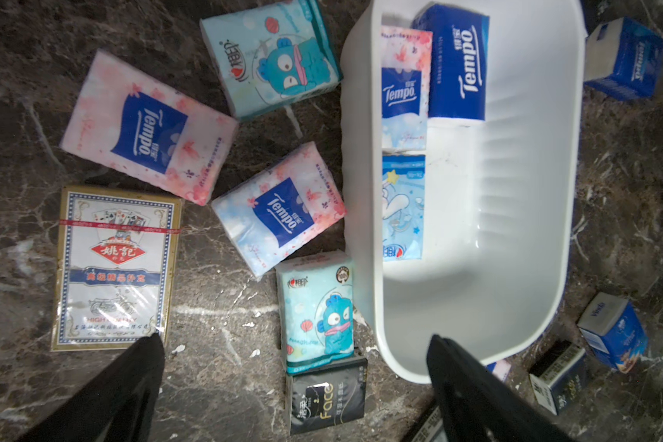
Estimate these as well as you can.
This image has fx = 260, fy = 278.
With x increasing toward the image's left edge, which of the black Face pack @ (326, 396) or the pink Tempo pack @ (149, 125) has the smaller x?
the black Face pack
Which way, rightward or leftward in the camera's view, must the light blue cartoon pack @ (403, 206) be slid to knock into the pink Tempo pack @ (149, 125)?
leftward
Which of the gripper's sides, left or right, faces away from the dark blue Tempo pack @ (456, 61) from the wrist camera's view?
left
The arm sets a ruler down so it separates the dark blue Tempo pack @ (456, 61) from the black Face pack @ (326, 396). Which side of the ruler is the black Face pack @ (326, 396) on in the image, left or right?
left
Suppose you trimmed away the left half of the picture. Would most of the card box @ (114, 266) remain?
no
